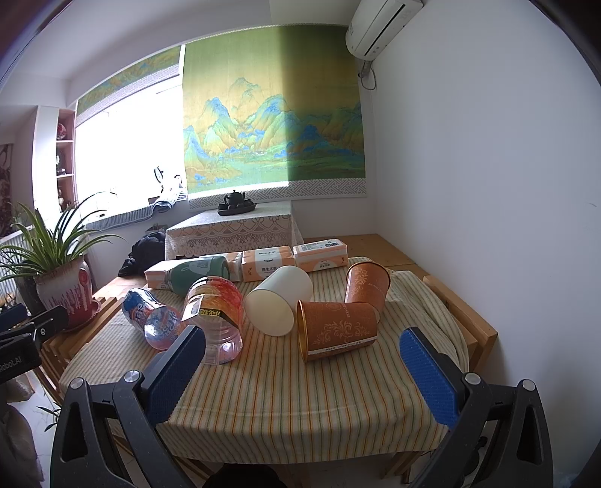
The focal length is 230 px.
The spot at pixel (280, 407) is at a depth of 20.0 cm.
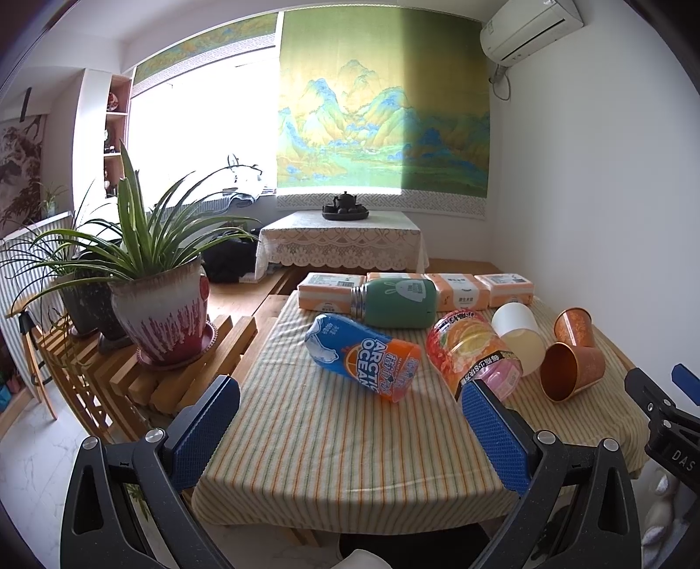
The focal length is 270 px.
The spot at pixel (288, 522) is at a depth of 18.9 cm.
